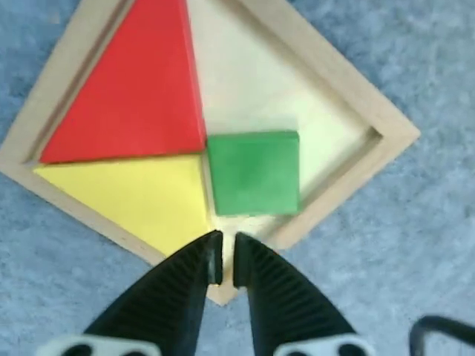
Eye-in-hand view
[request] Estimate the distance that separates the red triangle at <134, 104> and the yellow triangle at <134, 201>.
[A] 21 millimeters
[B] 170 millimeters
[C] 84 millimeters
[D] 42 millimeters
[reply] D
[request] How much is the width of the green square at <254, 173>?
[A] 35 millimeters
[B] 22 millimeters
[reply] A
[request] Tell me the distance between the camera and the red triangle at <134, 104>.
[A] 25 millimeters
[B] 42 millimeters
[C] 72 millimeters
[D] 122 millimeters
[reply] D
